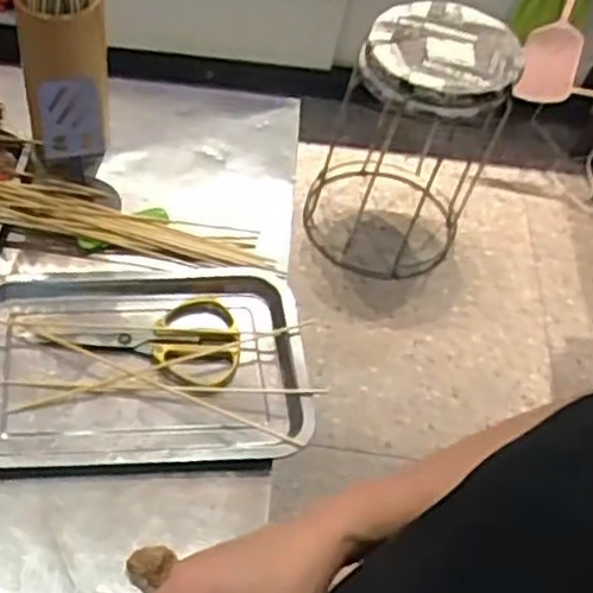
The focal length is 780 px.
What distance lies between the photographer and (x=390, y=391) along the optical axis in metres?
1.637

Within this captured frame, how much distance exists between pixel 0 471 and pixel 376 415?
3.504 ft

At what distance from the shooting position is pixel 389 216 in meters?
1.963

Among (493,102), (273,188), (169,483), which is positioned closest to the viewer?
(169,483)

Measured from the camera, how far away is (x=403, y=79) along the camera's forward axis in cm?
152.3

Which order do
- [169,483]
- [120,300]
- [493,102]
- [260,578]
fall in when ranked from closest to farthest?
[260,578]
[169,483]
[120,300]
[493,102]

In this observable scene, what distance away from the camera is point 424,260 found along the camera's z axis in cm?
187.2

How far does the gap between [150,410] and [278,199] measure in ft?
1.223

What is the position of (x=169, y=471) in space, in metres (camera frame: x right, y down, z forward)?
(-0.105, 0.145, 0.633)

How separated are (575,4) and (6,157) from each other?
134.2 cm

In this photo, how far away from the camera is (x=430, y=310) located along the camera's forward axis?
178.8cm

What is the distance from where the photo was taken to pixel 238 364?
711 mm

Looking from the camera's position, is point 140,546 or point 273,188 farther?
point 273,188

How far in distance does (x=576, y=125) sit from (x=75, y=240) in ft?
5.140

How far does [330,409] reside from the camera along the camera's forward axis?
62.45 inches

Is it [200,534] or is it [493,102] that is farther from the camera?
[493,102]

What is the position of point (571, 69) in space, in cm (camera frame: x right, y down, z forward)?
(57.0, -48.1, 190.6)

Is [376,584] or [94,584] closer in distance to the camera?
[376,584]

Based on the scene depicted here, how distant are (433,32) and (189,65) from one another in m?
0.942

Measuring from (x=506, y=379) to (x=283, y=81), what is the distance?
43.80 inches

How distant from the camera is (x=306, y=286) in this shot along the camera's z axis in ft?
6.002

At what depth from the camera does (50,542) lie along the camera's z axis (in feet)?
1.915

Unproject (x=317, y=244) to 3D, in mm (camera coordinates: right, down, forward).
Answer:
(40, -117, 1887)
